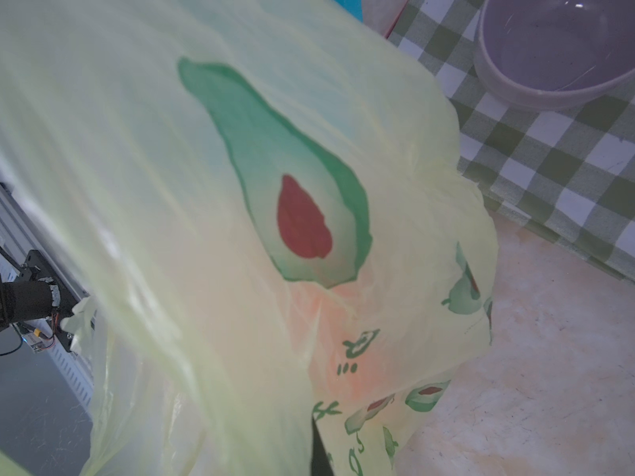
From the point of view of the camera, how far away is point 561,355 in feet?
0.819

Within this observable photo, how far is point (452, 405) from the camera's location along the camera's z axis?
0.269 metres

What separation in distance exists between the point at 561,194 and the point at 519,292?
0.084 meters

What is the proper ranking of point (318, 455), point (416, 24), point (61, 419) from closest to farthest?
point (318, 455) < point (416, 24) < point (61, 419)

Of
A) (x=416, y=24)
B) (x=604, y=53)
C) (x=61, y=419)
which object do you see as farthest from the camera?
(x=61, y=419)

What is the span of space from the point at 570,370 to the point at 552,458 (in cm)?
7.4

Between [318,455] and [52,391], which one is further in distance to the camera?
[52,391]

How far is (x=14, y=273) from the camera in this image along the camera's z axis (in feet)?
1.388

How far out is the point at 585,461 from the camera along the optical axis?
239 mm

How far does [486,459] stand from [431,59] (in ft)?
1.184

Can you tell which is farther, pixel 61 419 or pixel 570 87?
pixel 61 419

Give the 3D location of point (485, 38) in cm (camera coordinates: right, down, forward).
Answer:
(12.6, -14.2, 22.6)

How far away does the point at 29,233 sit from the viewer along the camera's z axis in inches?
17.32

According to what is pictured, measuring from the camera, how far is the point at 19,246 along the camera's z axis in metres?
0.438

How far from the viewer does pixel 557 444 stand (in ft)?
0.804

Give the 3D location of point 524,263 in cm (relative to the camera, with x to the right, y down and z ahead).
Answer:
(18.7, 2.3, 26.2)

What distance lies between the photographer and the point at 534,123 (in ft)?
0.853

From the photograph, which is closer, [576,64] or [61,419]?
[576,64]

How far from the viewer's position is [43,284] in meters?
0.406

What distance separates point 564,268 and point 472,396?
0.445 ft

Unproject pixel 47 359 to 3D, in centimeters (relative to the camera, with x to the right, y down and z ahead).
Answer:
(-48.4, 20.3, 42.2)

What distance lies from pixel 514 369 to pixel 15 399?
792 millimetres

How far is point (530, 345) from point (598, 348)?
45mm
